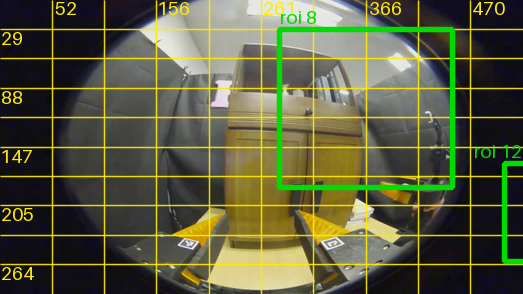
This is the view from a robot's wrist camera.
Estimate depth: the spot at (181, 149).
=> about 83.5 centimeters
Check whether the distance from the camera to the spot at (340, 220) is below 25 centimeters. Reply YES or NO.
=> NO
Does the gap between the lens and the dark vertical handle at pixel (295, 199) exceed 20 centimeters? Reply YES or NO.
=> YES
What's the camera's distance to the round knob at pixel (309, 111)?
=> about 36.8 centimeters
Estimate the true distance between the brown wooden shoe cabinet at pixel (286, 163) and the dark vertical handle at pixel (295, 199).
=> about 13.0 centimeters
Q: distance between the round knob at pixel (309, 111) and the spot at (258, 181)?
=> about 28.2 centimeters
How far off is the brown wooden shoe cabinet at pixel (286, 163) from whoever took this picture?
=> about 36.5 centimeters
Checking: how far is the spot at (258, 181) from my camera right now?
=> about 36.0 centimeters
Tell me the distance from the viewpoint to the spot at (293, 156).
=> about 36.7 centimeters
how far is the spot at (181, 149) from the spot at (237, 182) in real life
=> about 70.9 centimeters
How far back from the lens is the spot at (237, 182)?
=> about 35.7 centimeters
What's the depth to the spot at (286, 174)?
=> about 36.4 centimeters
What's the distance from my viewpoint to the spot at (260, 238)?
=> about 35.7 centimeters
